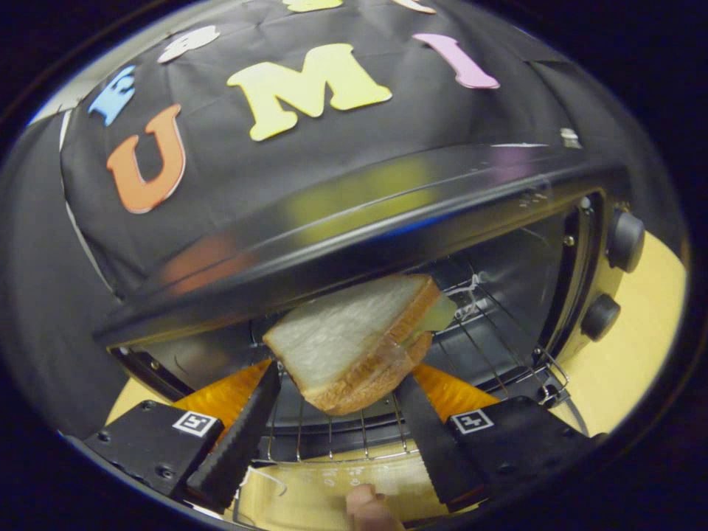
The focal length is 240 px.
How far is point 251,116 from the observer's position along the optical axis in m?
0.383

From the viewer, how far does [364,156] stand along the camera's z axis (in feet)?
1.442

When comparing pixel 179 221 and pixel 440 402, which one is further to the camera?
pixel 179 221

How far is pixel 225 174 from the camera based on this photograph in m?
0.419

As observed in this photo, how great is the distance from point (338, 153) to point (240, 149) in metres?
0.212

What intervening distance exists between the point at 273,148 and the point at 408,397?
0.514 meters

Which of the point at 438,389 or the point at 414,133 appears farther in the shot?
the point at 414,133

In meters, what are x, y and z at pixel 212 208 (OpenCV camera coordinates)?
(-0.306, -0.145, 0.436)

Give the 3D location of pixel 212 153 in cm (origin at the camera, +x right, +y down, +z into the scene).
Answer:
(-30.6, -28.8, 39.9)

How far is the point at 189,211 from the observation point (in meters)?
0.430

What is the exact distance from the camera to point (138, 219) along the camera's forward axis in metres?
0.409

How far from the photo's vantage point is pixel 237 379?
107 millimetres

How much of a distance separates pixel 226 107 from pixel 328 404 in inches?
24.93

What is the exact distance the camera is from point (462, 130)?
430 millimetres

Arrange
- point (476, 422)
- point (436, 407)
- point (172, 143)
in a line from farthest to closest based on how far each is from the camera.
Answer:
point (172, 143) > point (436, 407) > point (476, 422)

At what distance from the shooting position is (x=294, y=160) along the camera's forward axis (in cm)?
43.0

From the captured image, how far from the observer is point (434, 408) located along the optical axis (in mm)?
82

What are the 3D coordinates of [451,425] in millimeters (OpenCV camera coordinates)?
(38, 68, 63)

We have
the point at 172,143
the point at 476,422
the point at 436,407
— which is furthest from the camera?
the point at 172,143

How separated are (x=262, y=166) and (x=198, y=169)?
15.8cm

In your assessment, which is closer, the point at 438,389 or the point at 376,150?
the point at 438,389

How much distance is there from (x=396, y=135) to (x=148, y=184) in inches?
24.02

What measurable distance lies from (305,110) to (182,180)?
0.331 m
